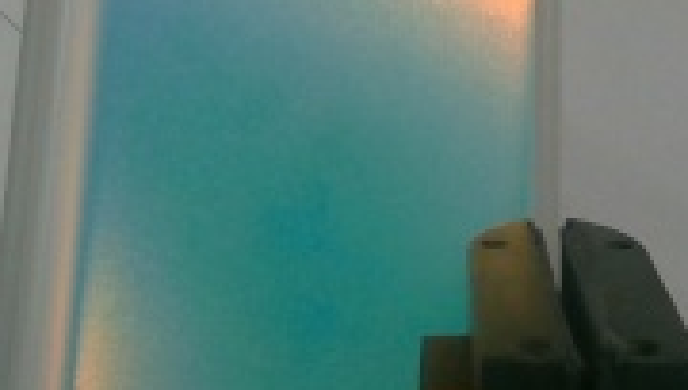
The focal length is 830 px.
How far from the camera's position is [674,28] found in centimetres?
20.0

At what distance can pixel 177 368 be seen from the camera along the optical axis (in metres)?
0.12

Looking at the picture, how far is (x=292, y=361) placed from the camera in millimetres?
113

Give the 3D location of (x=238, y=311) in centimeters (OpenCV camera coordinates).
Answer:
(-1.4, 1.6, 11.6)

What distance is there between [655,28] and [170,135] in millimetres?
132

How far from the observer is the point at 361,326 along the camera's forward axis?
0.372ft

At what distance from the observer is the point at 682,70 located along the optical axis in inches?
7.67

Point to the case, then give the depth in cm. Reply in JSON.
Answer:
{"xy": [296, 154], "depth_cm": 12.0}

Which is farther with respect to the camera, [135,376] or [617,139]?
[617,139]

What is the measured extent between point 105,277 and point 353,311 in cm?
3.5

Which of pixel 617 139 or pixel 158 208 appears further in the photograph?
pixel 617 139

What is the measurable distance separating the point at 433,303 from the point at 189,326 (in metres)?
0.03

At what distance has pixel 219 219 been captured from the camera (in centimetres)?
11.9

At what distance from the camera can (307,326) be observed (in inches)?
4.49

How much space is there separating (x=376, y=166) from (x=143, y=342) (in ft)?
0.13

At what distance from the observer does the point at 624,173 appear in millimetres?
187

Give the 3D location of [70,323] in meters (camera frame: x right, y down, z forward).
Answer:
(-0.037, 0.018, 0.119)
